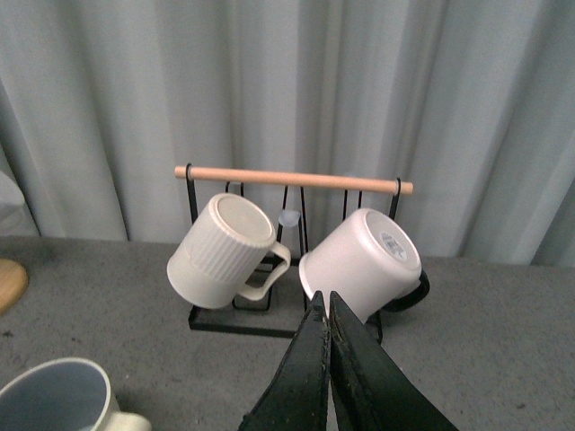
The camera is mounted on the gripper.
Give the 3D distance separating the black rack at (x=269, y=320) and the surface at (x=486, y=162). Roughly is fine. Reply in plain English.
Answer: Going straight from the black rack at (x=269, y=320) to the surface at (x=486, y=162) covers 35 centimeters.
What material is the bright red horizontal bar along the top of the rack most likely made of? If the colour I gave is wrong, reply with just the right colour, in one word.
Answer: Tan
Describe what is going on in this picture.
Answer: Two pale mugs are resting at an angle on a rack that stands on a dark grey surface in front of a light grey curtain. Another pale mug is partly visible at the lower left, and dark pointed gripper fingers reach in from the bottom edge.
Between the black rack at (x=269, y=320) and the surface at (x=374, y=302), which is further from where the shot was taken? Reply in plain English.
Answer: Of the surface at (x=374, y=302) and the black rack at (x=269, y=320), the more remote from the camera is the black rack at (x=269, y=320).
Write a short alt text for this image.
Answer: A gripper points toward a drying rack with mugs on it, in front of a grey curtain.
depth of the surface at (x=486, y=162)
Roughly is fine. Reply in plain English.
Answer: The surface at (x=486, y=162) lies at roughly 48 centimeters from the camera.
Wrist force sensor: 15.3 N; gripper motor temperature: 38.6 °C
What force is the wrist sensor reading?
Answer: 15.3 N
